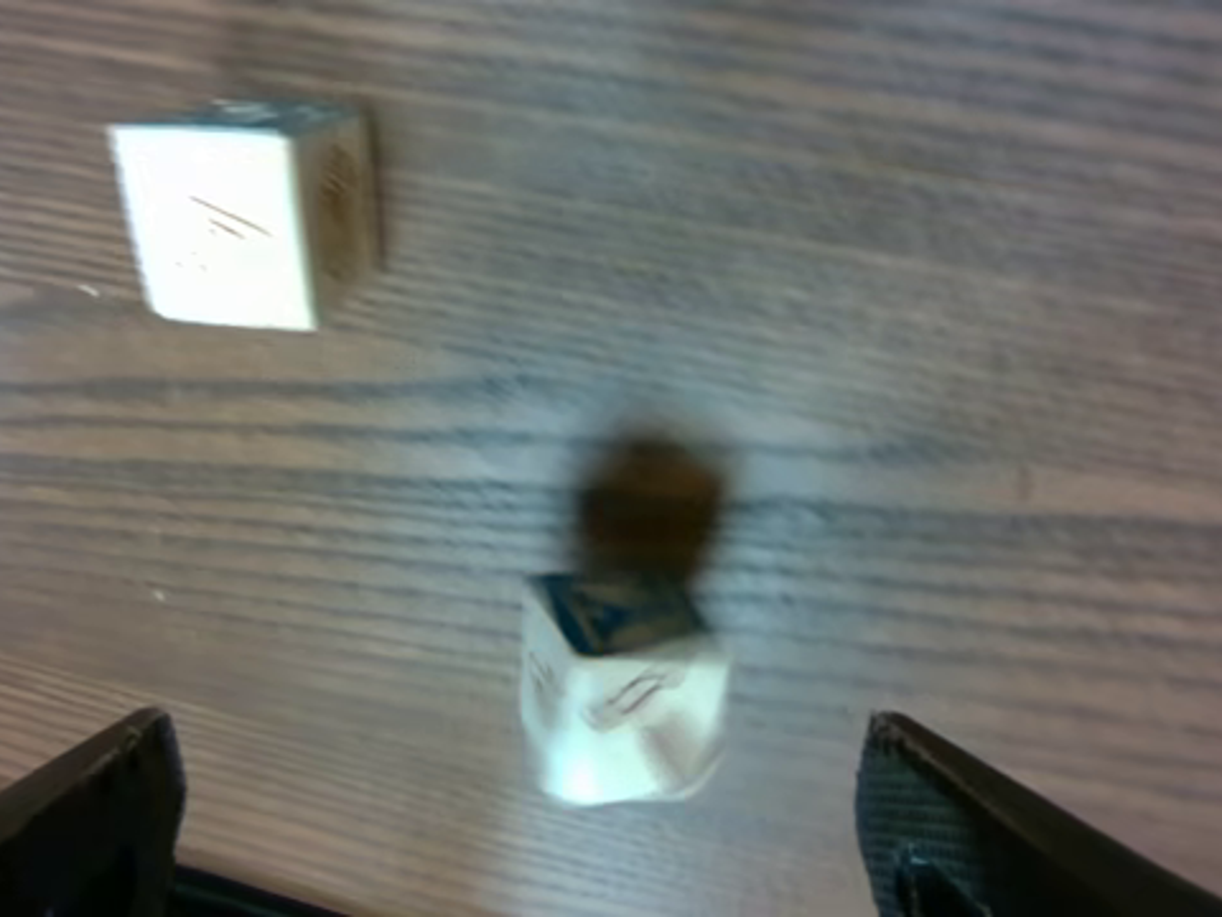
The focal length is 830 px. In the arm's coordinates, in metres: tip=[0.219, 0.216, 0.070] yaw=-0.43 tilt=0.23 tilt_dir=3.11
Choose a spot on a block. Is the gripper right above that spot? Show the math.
Block: pixel (248, 177)
Going straight down, the gripper lands at: (603, 437)
Offset right in the picture: about -0.052 m
Offset up in the picture: about 0.053 m
Picture right, in the arm's axes = (cos(yaw), sin(yaw)) = (cos(-0.43), sin(-0.43)) = (0.909, -0.417)
Picture up, in the arm's axes = (-sin(yaw), cos(yaw)) = (0.417, 0.909)
Move = offset right * picture right + offset up * picture up = -0.052 * (0.909, -0.417) + 0.053 * (0.417, 0.909) = (-0.025, 0.070) m
Target = tip + move = (0.219, 0.216) + (-0.025, 0.070) = (0.194, 0.286) m
Distance to move = sqrt((-0.025)^2 + 0.070^2) = 0.074 m
Lined up (within 0.02 m)? 0.074 >= 0.02, so no
